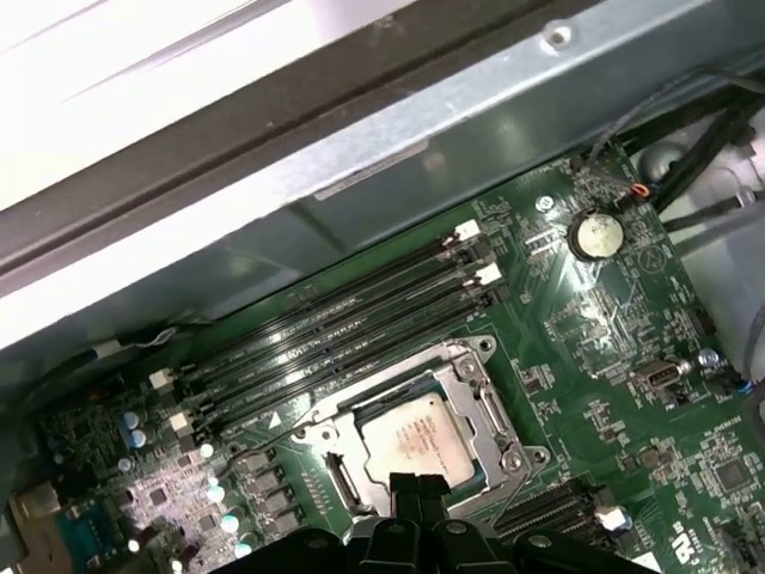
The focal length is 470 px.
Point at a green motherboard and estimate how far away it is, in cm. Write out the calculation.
Location: (582, 323)
Endpoints: (130, 366), (728, 366)
Apparent size = 728 - 130 = 598 px
Real size: about 27.5 cm
Depth = focal length * real size / apparent size = 470 * 27.5 / 598 = 21.6 cm
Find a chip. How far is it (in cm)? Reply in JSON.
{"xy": [732, 475], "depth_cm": 20.9}
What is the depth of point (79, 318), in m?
0.13
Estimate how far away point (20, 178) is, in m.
0.25
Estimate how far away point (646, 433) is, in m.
0.21
